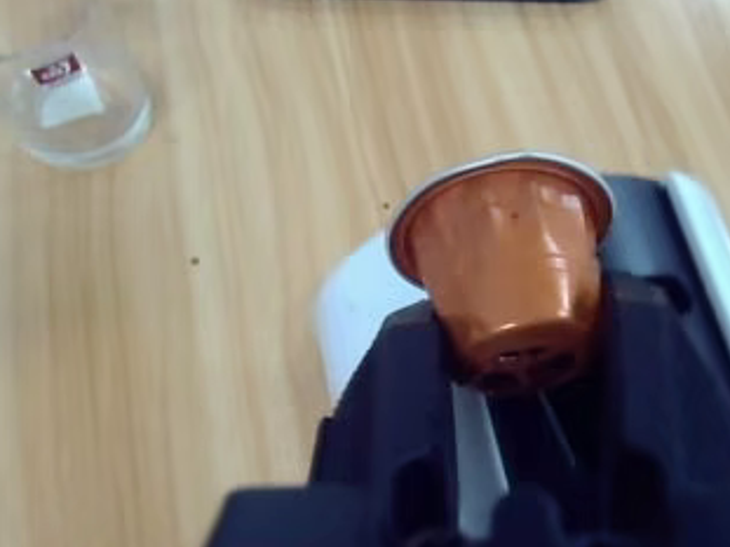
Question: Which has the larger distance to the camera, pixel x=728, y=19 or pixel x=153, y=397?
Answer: Pixel x=728, y=19.

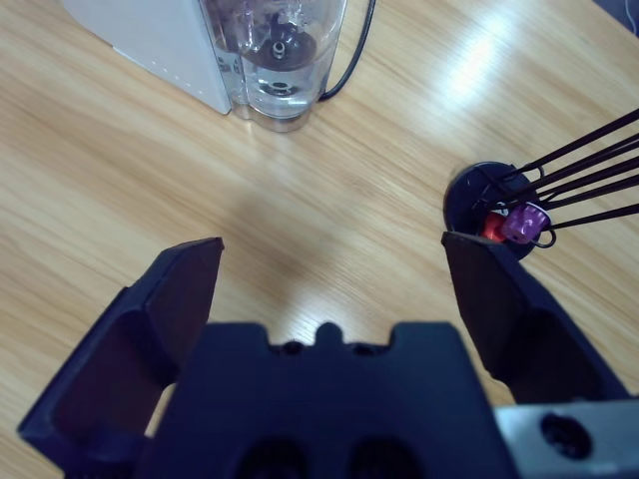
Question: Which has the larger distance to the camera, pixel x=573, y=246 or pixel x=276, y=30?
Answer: Pixel x=573, y=246.

